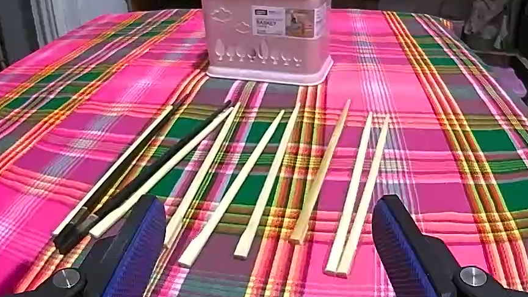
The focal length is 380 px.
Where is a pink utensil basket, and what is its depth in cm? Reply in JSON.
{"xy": [267, 9], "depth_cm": 40.2}
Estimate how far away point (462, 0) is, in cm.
147.6
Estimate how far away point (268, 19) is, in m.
0.406
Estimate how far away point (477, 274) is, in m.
0.070
